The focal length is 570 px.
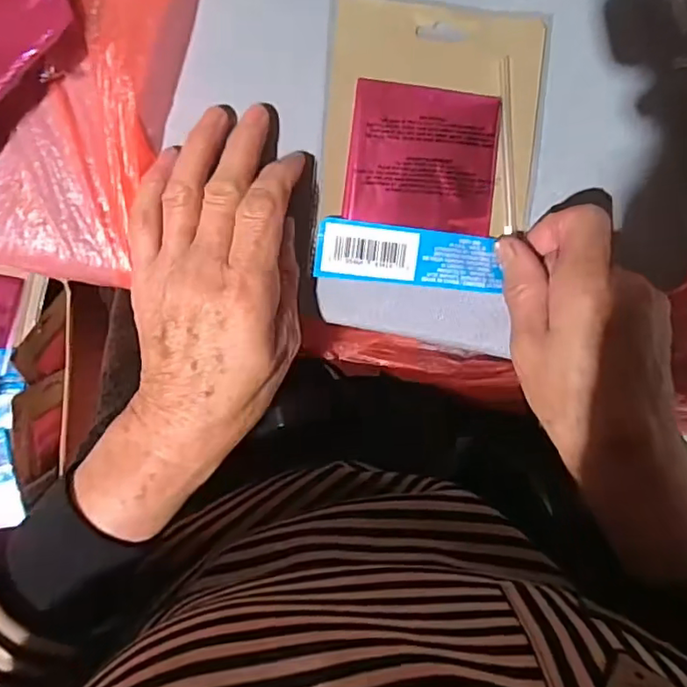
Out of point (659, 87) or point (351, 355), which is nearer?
point (659, 87)

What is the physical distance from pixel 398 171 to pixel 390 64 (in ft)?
0.192

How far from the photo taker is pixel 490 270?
0.311 meters

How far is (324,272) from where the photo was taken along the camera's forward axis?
30.1cm

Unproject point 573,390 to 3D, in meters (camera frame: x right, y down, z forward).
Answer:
(0.104, 0.019, 0.262)

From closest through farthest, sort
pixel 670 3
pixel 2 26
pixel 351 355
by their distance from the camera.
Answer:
pixel 2 26 → pixel 670 3 → pixel 351 355

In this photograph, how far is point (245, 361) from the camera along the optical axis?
0.268 m

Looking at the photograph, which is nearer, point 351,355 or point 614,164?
point 614,164

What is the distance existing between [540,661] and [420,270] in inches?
6.90

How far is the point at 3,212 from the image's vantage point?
10.95 inches

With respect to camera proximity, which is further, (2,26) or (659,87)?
(659,87)

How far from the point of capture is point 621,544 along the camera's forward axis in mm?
278

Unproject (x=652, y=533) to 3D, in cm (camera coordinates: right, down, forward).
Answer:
(14.0, 8.4, 27.2)

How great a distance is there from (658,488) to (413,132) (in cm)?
20.4

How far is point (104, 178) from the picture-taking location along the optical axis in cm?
28.0

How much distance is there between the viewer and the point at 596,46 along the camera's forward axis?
298mm

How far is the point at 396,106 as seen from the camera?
28.6 centimetres

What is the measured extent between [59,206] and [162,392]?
0.108 m

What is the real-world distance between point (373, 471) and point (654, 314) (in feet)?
0.629

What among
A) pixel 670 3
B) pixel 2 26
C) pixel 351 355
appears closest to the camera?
pixel 2 26

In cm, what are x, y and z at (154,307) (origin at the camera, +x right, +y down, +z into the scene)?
(-9.0, -1.9, 27.3)

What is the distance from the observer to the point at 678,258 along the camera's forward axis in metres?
0.329

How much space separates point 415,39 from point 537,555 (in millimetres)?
285
